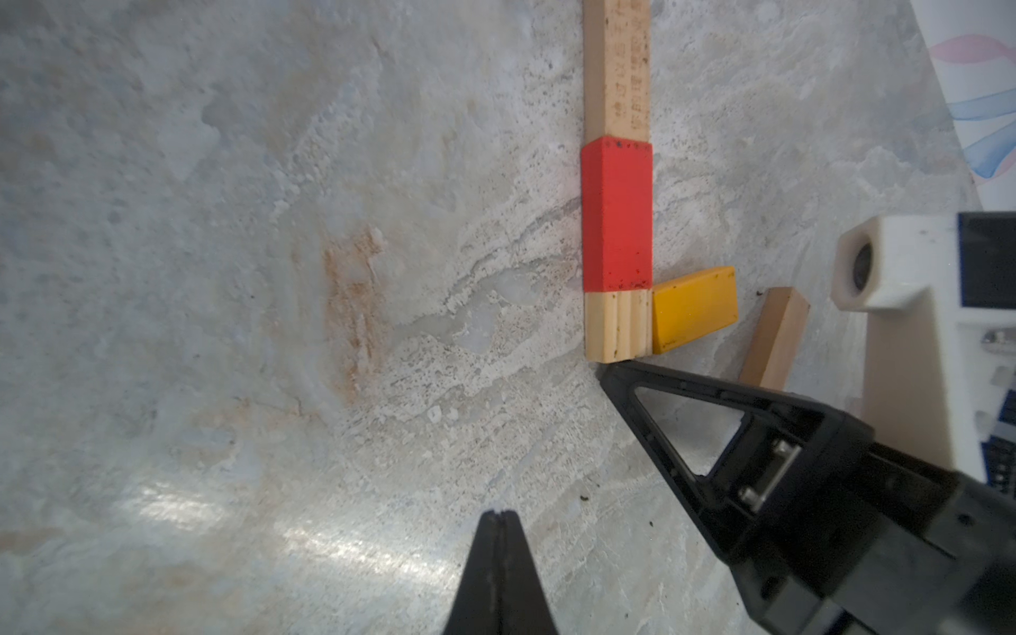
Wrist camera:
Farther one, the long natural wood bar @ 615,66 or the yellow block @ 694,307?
The yellow block

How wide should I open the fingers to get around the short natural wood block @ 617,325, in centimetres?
About 3.2 cm

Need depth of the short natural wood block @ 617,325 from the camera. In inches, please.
About 6.2 in

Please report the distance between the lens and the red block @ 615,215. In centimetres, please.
About 15.3 cm

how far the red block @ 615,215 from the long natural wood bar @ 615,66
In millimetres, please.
About 56 mm

